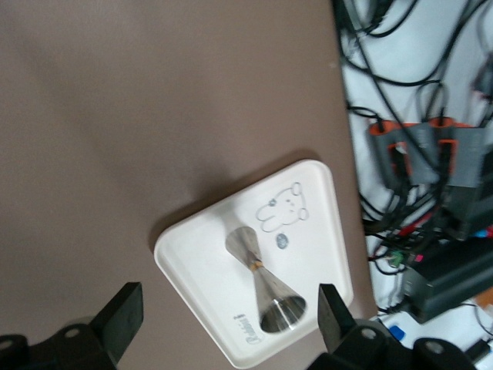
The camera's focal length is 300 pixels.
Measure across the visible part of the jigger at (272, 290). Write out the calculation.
Physical size ~ 12.2 cm
Endpoints: (245, 226), (289, 328)
Apparent size = sqrt((289 - 245)**2 + (328 - 226)**2) = 111 px
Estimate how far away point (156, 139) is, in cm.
27.2
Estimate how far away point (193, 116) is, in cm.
27.5
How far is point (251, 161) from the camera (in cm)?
32.0
